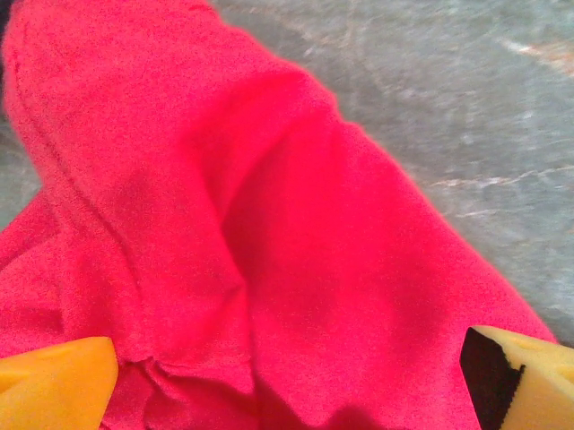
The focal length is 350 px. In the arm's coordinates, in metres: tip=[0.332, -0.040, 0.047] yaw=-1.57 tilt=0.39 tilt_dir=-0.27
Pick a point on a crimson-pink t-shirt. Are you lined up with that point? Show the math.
Crimson-pink t-shirt: pixel (225, 225)
Where the gripper would land: (282, 326)
Gap right in the picture ≈ -0.016 m
Gap up in the picture ≈ 0.031 m
Picture right, in the arm's axes = (cos(yaw), sin(yaw)) = (cos(-1.57), sin(-1.57)) = (0.001, -1.000)
Picture up, in the arm's axes = (-sin(yaw), cos(yaw)) = (1.000, 0.001)
Move = gap right * picture right + gap up * picture up = -0.016 * (0.001, -1.000) + 0.031 * (1.000, 0.001) = (0.031, 0.016) m
Goal = tip + move = (0.332, -0.040) + (0.031, 0.016) = (0.363, -0.024) m
Length of the move = sqrt(0.031^2 + 0.016^2) = 0.035 m
Lined up (within 0.02 m)? 0.035 >= 0.02, so no
